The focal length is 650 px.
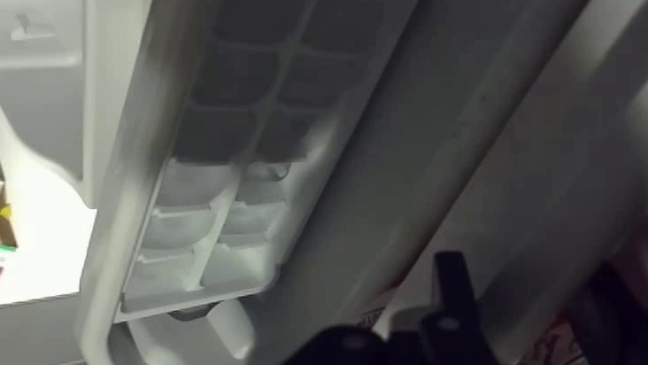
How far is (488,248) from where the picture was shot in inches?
6.16

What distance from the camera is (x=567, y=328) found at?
6.73 inches

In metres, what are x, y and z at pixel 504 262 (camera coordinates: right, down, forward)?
(0.043, 0.019, 0.150)

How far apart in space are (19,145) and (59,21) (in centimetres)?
15.2

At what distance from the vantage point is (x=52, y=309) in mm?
571

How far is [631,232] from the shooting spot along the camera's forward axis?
13.4 centimetres

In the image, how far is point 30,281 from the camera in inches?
35.30

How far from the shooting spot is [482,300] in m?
0.156

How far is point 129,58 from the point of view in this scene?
1.636 feet

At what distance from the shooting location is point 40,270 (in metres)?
0.868

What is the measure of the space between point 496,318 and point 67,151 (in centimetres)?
52.4

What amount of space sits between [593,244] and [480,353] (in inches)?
1.69

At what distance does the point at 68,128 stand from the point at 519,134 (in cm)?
54.8

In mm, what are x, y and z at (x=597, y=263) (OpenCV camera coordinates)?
(61, 18, 139)

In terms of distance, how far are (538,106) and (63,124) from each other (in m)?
0.560

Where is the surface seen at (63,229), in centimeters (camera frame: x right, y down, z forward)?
(-29.9, 5.7, 79.6)

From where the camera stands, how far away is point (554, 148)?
142 mm
